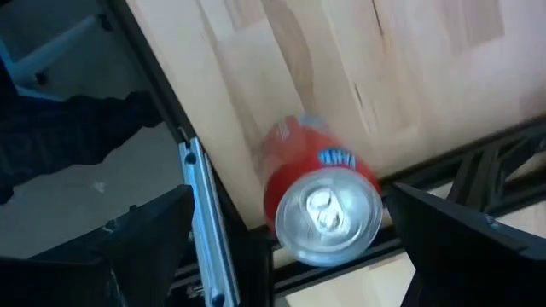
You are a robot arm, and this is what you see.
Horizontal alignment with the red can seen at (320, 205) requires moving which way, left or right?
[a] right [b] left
a
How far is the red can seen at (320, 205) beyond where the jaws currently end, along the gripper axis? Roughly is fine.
2 cm
